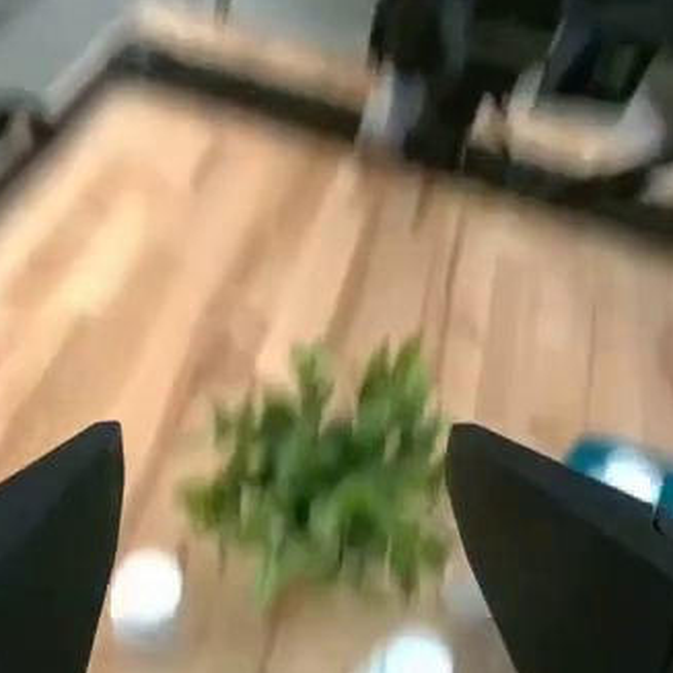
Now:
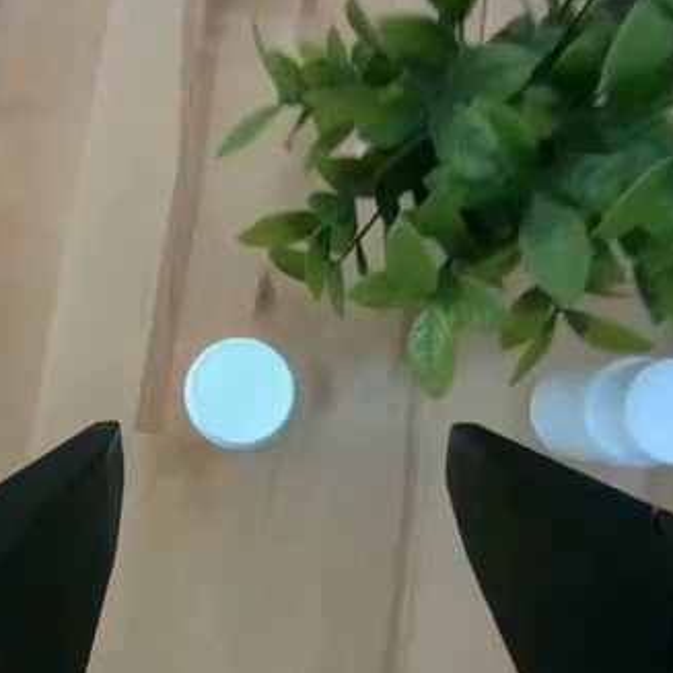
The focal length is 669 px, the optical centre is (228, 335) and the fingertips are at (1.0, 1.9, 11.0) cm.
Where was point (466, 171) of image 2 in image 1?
[292, 471]
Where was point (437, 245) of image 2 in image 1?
[279, 522]
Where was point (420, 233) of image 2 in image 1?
[270, 509]
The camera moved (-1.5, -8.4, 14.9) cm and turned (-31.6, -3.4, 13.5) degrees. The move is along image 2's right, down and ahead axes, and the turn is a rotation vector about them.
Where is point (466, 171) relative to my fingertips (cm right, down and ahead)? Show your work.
Match in image 1: (292, 471)
Lens distortion: small
Corrected for the turn = (292, 471) rotated by (31.6, 3.4, -13.5) degrees = (323, 67)
Parallax in x = 323 − 466 = -143 px
Pixels from centre = 323 − 228 = 95 px
Depth = (focal length × move right − pixels from centre × move ahead) ÷ parallax = (669 × (-1.5) − 95 × 14.9) ÷ (-143) = (-1003.5 − 1415.5) ÷ (-143) = -2419 ÷ (-143) = 16.9 cm
Right of the camera = (x − centre x) × depth ÷ focal length = (466 − 228) × 16.9 ÷ 669 = 6.0 cm
Down from the camera = (y − centre y) × depth ÷ focal length = (171 − 335) × 16.9 ÷ 669 = -4.1 cm
Offset = (right, down, depth) − fingertips = (6.0, -4.1, 16.9) − (1.0, 1.9, 11.0) = (5.0, -6.0, 5.9) cm
Between the fingers? no
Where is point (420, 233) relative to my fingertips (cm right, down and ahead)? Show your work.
Match in image 1: (270, 509)
Lens distortion: small
Corrected for the turn = (270, 509) rotated by (31.6, 3.4, -13.5) degrees = (307, 113)
Parallax in y = 113 − 233 = -120 px
Pixels from centre = 113 − 335 = -222 px
Depth = (focal length × move down − pixels from centre × move ahead) ÷ parallax = (669 × (-8.4) − (-222) × 14.9) ÷ (-120) = (-5619.6 − (-3307.8)) ÷ (-120) = -2311.8 ÷ (-120) = 19.3 cm
Right of the camera = (x − centre x) × depth ÷ focal length = (420 − 228) × 19.3 ÷ 669 = 5.5 cm
Down from the camera = (y − centre y) × depth ÷ focal length = (233 − 335) × 19.3 ÷ 669 = -2.9 cm
Offset = (right, down, depth) − fingertips = (5.5, -2.9, 19.3) − (1.0, 1.9, 11.0) = (4.5, -4.8, 8.3) cm
Between the fingers? no
